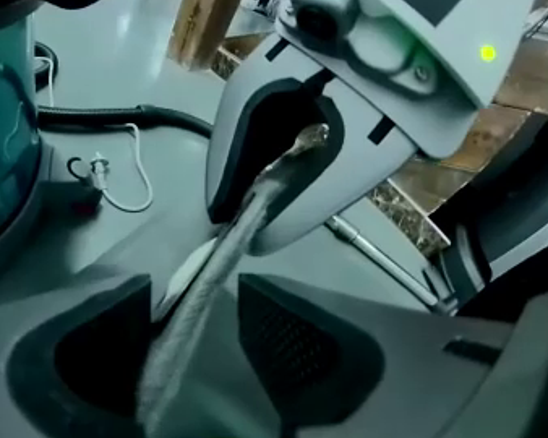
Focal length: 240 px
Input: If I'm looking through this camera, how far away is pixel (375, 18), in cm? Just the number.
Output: 8.0
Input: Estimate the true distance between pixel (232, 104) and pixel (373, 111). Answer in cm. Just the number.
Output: 7.4
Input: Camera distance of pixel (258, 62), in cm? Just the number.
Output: 11.8
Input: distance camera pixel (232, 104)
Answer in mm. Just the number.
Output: 128
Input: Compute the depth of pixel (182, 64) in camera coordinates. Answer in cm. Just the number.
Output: 76.2
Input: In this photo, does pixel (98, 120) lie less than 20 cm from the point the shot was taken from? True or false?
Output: false
